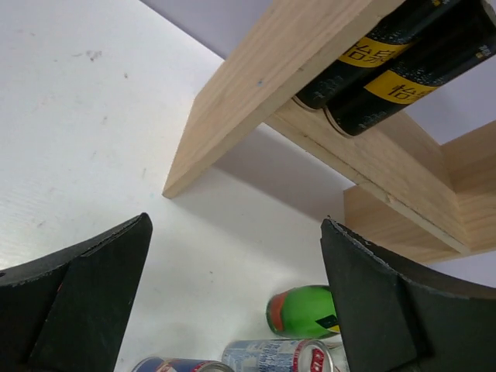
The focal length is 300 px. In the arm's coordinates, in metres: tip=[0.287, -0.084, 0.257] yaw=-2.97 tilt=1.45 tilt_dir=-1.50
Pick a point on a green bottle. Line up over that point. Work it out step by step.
Green bottle: at (300, 313)
Going straight down, the gripper lands at: (100, 296)
Error right in the picture: about 0.222 m
Error up in the picture: about -0.003 m
Picture right, in the arm's axes = (cos(yaw), sin(yaw)) = (cos(-2.97), sin(-2.97)) = (-0.985, -0.171)
Picture up, in the arm's axes = (-sin(yaw), cos(yaw)) = (0.171, -0.985)
Move = error right * picture right + error up * picture up = 0.222 * (-0.985, -0.171) + (-0.003) * (0.171, -0.985) = (-0.219, -0.035) m
Goal = tip + move = (0.287, -0.084) + (-0.219, -0.035) = (0.068, -0.119) m
Length of the move = sqrt((-0.219)^2 + (-0.035)^2) = 0.222 m
Lined up to begin with (within 0.02 m)? 0.222 >= 0.02, so no
